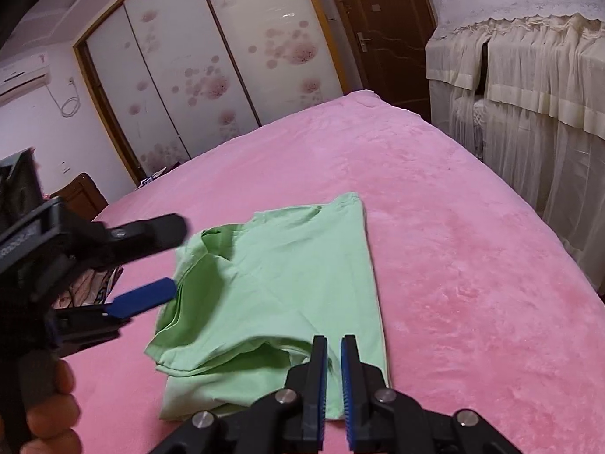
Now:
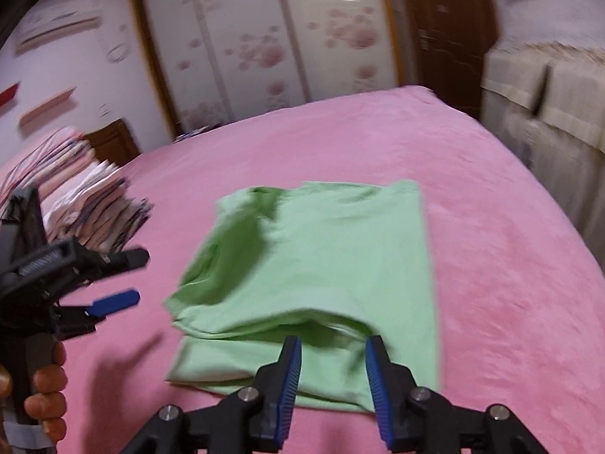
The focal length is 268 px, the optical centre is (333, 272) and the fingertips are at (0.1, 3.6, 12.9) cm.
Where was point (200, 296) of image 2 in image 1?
[175, 339]
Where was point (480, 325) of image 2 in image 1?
[426, 322]
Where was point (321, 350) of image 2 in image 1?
[280, 371]
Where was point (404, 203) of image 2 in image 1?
[345, 217]
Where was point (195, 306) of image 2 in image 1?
[172, 348]
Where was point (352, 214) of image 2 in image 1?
[299, 237]
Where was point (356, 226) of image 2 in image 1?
[303, 249]
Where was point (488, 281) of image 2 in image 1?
[432, 277]
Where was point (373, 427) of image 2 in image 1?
[339, 432]
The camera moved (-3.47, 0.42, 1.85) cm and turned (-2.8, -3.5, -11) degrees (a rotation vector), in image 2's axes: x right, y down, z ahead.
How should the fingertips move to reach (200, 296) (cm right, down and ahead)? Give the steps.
In image 1: (175, 339)
Lens distortion: too large to triangulate
Estimated depth ≈ 25.7 cm
Right of the camera ≈ -14.0 cm
Down from the camera ≈ 2.5 cm
From the fingertips = (right, down, depth) - fingertips = (-14.0, 2.5, 25.7) - (0.1, 3.6, 12.9) = (-14.1, -1.1, 12.8) cm
If I closed now, would that point be between the fingertips? no
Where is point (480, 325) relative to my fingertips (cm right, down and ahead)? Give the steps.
In image 1: (426, 322)
Lens distortion: too large to triangulate
Estimated depth ≈ 18.3 cm
Right of the camera ≈ 11.5 cm
Down from the camera ≈ 4.2 cm
From the fingertips = (right, down, depth) - fingertips = (11.5, 4.2, 18.3) - (0.1, 3.6, 12.9) = (11.4, 0.6, 5.4) cm
If I closed now, would that point be between the fingertips? no
